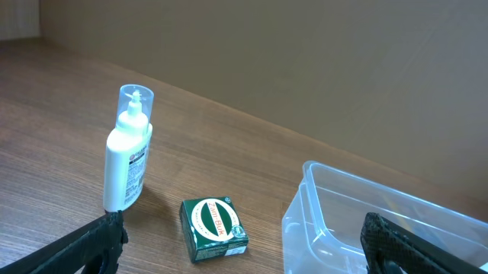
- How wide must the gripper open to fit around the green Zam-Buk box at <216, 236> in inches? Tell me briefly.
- About 2.5 in, judging by the image.
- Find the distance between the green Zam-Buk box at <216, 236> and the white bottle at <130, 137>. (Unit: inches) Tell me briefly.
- Estimated: 5.2 in.
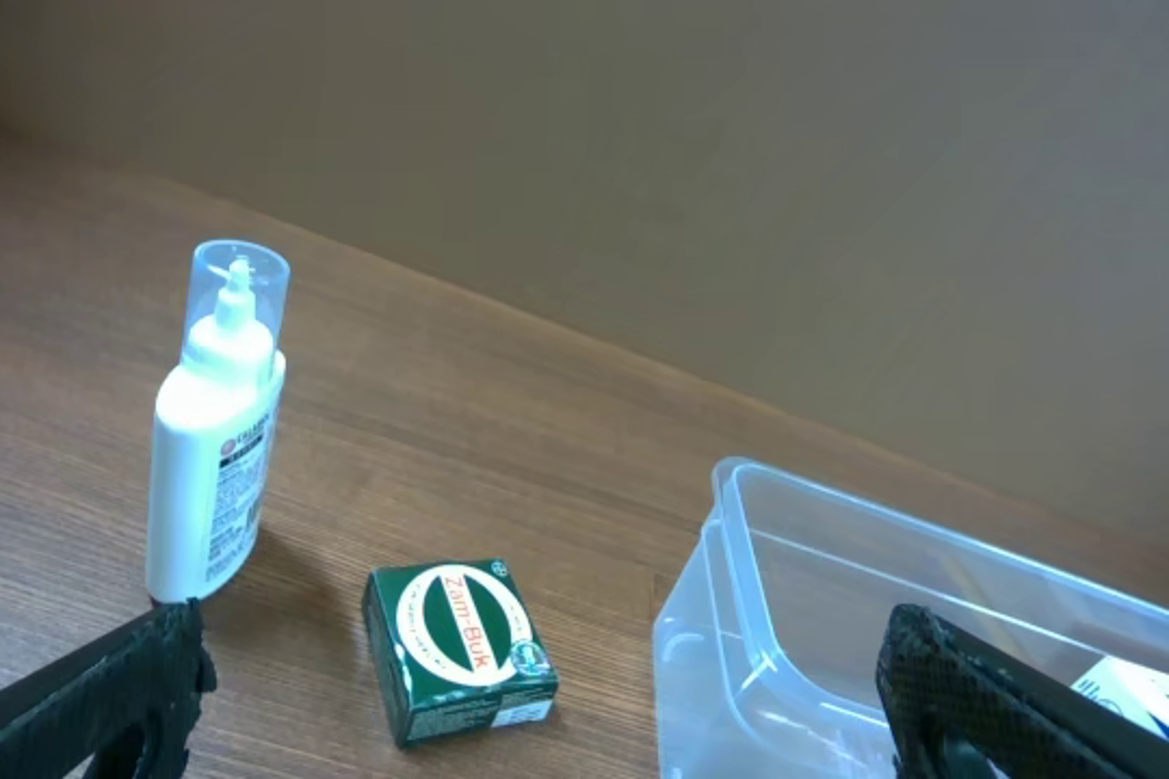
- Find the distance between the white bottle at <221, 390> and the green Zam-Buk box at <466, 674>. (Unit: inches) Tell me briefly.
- Estimated: 5.2 in.
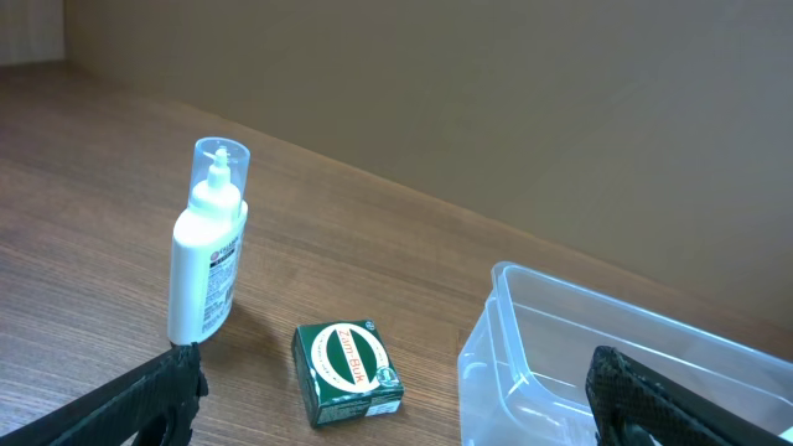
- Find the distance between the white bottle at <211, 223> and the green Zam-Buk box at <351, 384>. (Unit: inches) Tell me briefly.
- Estimated: 5.2 in.
